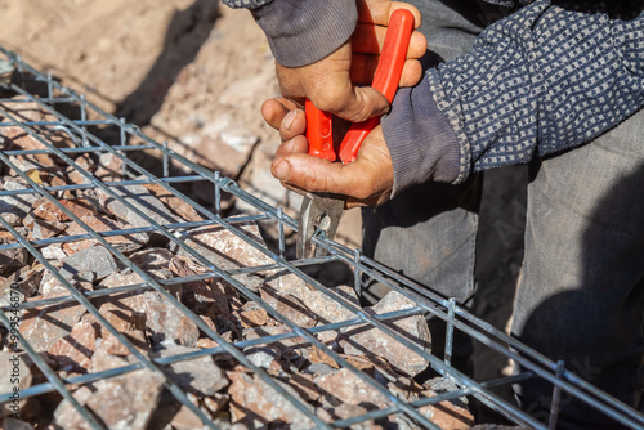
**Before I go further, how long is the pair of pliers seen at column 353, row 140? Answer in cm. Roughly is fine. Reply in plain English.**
The actual length of the pair of pliers seen at column 353, row 140 is close to 19 centimetres.

